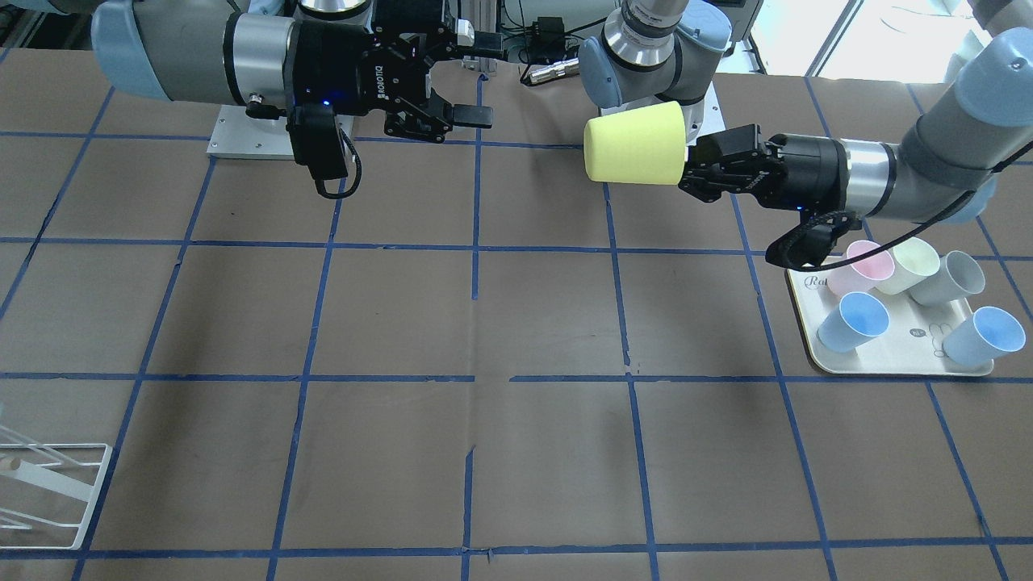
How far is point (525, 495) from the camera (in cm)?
77.3
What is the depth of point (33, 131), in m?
1.048
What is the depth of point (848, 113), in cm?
118.9
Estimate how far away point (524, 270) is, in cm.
94.8
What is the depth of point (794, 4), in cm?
266.0
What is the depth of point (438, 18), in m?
0.435
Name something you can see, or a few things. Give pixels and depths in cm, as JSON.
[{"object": "white wire cup rack", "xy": [89, 492], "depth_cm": 73.3}]
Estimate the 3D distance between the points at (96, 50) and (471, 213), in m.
0.613
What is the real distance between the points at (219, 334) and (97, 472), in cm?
23.4
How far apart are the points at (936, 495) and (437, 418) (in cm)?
72.0
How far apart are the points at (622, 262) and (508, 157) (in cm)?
30.6
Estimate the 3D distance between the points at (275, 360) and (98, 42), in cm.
51.0
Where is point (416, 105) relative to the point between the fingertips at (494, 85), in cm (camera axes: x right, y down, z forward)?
-7.2, 1.6, 0.5
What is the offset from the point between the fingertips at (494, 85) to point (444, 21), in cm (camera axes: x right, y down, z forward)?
-3.6, -2.3, -7.3
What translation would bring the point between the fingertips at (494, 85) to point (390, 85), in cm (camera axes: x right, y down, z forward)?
-8.9, 1.0, -2.7
